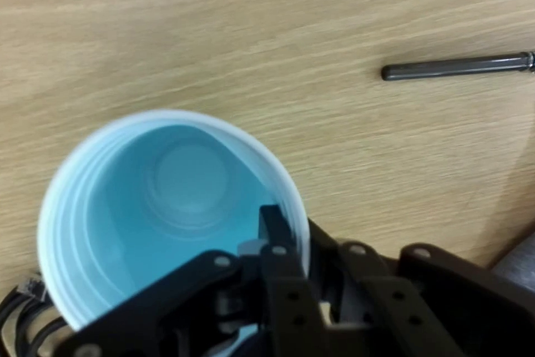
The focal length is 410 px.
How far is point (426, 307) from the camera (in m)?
0.091
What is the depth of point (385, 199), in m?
0.270
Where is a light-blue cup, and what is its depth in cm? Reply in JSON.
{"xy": [162, 187], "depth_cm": 23.8}
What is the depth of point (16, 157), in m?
0.249
